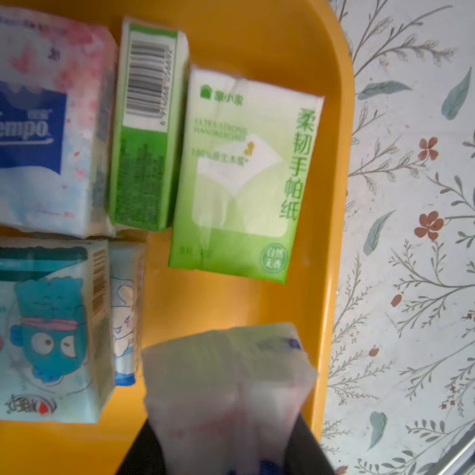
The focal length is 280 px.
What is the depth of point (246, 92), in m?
0.100
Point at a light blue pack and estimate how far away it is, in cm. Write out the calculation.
Pixel: (35, 284)
Opposite edges: (33, 238), (42, 421)
Apparent size = √((42 − 33)² + (421 − 238)²) = 183 px
Real size ≈ 7.4 cm
Distance = focal length × real size ÷ apparent size = 280 × 7.4 ÷ 183 = 11.3 cm
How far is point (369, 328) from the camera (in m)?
0.189
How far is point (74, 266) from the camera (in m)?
0.108
